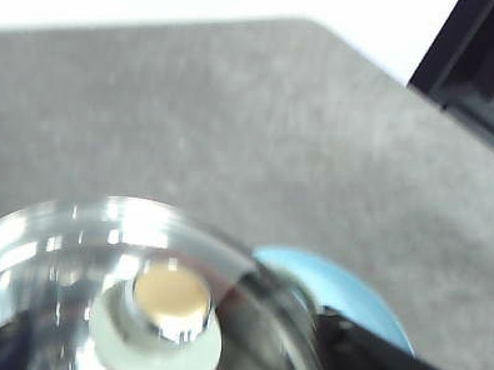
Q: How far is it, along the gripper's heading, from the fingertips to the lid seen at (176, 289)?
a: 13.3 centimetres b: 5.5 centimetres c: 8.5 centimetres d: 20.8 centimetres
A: a
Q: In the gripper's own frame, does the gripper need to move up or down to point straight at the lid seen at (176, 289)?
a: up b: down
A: b
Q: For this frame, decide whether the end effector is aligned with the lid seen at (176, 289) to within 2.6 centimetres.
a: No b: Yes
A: a
